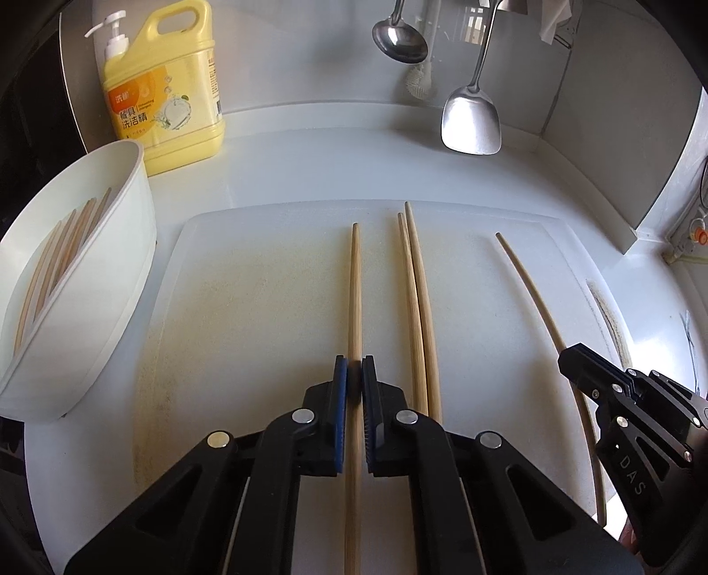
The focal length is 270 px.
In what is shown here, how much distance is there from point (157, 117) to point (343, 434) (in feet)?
1.129

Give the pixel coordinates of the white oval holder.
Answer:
(105, 282)

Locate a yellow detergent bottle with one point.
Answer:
[166,96]

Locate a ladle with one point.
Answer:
[401,40]

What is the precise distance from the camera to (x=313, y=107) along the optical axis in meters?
0.302

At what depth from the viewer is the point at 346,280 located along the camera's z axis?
164mm

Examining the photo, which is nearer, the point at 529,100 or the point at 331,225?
the point at 331,225

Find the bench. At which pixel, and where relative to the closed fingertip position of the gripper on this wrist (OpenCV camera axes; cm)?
(354,168), offset (0.0, -16.7, 12.8)

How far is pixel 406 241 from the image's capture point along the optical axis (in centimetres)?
18.2

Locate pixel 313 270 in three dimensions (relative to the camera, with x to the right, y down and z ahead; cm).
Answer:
(-2.5, -1.6, 16.6)

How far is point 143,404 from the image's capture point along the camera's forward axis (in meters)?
0.109

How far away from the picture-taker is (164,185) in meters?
0.239

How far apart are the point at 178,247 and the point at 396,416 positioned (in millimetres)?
190

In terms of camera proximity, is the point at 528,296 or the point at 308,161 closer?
the point at 528,296

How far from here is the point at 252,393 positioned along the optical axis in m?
0.121

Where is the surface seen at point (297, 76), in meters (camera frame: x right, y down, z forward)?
(-0.075, -0.291, 0.267)

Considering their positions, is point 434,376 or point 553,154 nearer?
point 434,376

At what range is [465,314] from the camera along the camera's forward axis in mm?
155

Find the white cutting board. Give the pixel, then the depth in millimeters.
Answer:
(248, 308), 148 millimeters

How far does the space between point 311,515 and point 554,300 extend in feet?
0.700

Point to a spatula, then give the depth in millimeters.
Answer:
(472, 119), 270 millimeters

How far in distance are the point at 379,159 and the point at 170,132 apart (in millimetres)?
249

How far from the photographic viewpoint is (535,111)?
32.4cm
